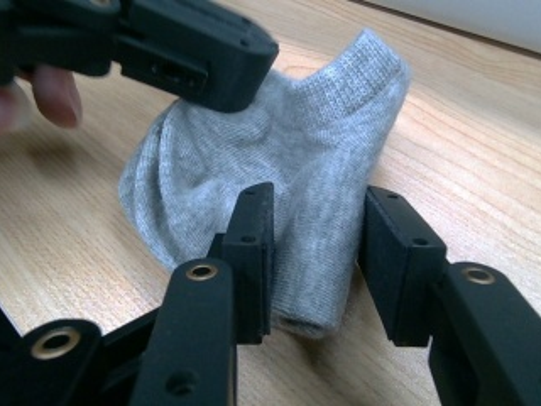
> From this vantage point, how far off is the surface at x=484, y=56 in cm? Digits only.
15.4
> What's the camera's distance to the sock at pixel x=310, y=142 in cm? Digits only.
9.2
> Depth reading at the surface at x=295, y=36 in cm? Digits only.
17.7
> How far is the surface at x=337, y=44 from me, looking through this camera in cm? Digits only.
17.0
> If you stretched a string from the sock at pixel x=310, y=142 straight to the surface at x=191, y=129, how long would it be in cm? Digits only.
3.4
